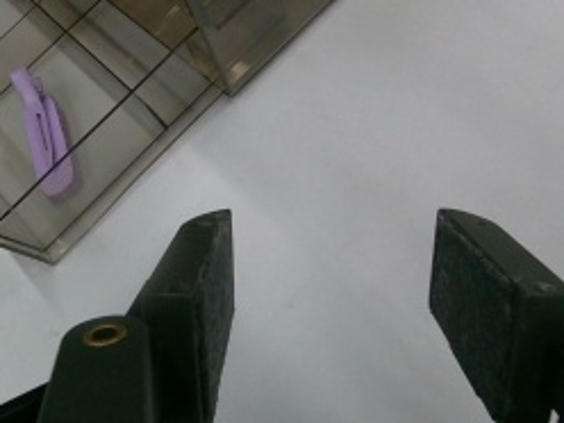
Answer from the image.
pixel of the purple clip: <46, 130>
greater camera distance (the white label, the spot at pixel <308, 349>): not visible
